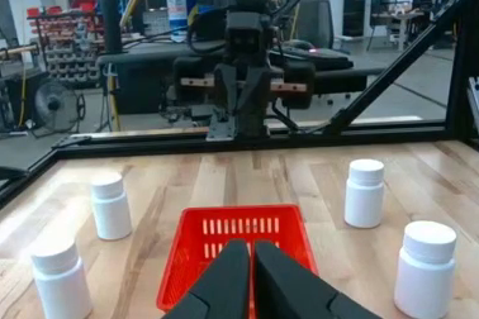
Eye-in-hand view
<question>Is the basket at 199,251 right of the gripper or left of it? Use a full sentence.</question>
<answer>The side of the gripper that the basket at 199,251 is on is the left.</answer>
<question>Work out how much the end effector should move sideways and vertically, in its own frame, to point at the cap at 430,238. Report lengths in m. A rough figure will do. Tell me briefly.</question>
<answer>It's 0.13 meters right and 0.07 meters down.</answer>
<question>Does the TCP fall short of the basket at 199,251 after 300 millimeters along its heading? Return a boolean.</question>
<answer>False</answer>
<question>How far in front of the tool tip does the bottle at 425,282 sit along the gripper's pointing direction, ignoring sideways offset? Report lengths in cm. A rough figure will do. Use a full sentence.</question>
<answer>Projected onto the approach axis, the distance from the fingertips to the bottle at 425,282 comes to 13 centimeters.</answer>
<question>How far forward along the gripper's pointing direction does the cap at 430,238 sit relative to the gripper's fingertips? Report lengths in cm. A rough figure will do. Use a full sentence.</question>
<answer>Along where the gripper points, the separation between its tips and the cap at 430,238 is 14 centimeters.</answer>
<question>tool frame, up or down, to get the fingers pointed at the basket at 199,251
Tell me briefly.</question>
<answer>Go down.</answer>
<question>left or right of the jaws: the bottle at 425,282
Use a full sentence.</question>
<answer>Compared with the jaws, the bottle at 425,282 is off to the right.</answer>
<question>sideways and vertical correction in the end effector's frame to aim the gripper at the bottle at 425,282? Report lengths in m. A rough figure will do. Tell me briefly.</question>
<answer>It's 0.13 meters right and 0.09 meters down.</answer>
